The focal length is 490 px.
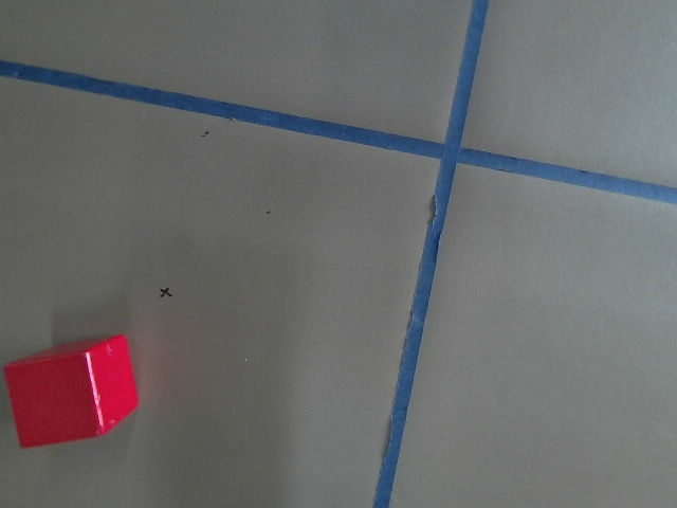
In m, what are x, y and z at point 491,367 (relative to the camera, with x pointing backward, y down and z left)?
(-0.326, 0.077, -0.101)

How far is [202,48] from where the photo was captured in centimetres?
31.7

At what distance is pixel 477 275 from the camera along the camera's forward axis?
324mm

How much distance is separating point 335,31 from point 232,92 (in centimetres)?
7.8

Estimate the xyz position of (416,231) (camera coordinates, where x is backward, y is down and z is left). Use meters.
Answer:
(-0.322, -0.014, -0.050)

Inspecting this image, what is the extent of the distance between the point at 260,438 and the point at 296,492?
44 millimetres

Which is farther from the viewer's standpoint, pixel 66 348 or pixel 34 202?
pixel 34 202

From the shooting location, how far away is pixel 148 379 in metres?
0.33

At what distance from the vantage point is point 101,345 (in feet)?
0.96

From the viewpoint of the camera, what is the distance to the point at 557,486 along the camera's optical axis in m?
0.33

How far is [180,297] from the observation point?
0.32 metres

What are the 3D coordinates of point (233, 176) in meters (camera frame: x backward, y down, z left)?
(-0.320, -0.050, 0.070)

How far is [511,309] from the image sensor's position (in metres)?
0.32

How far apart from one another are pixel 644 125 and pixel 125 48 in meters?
0.34

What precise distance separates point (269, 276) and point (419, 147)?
0.426 feet

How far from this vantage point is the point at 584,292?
1.064 ft

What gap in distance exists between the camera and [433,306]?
1.064 ft

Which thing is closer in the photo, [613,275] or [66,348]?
[66,348]

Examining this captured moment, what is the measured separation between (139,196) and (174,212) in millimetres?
25

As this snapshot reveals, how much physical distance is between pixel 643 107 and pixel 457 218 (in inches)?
5.59
